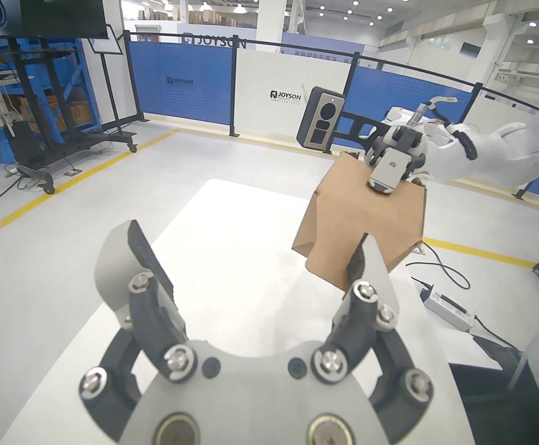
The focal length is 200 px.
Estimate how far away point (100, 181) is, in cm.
169.9
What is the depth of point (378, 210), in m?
0.142
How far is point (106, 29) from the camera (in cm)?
172.5
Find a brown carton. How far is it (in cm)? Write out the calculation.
Pixel: (345, 209)
Endpoints: (308, 206), (411, 250)
Size in the image = √((411 − 308)² + (250 − 206)²) = 112 px
Real size ≈ 7.6 cm
Depth = focal length × real size / size in the image = 200 × 7.6 / 112 = 13.6 cm
